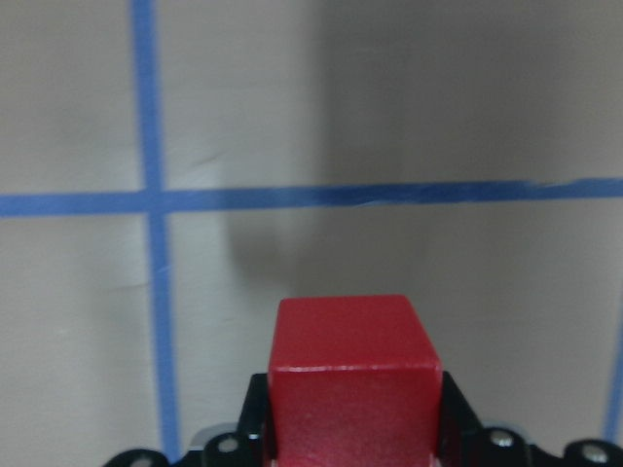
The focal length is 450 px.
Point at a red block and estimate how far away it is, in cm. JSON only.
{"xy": [355, 367], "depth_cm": 12.5}
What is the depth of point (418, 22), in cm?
20.5
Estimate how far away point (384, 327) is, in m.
0.144
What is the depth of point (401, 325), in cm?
14.5
